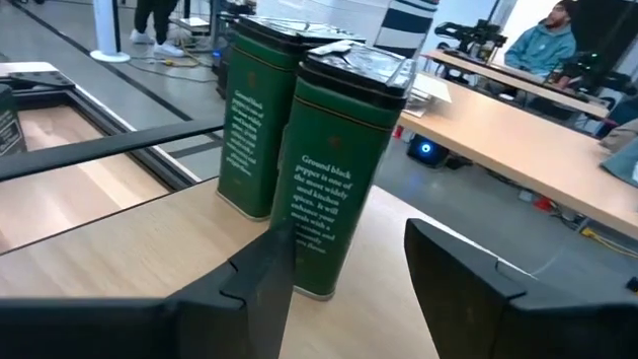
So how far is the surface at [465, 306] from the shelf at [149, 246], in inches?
4.4 inches
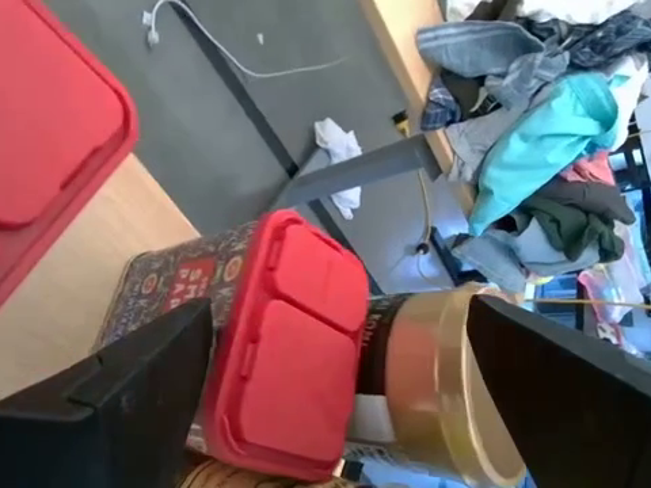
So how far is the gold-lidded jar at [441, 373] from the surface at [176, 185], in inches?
49.8 inches
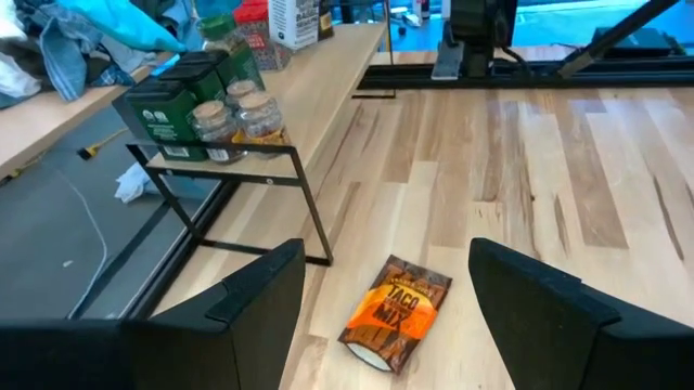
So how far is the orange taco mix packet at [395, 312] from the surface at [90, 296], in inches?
63.2 inches
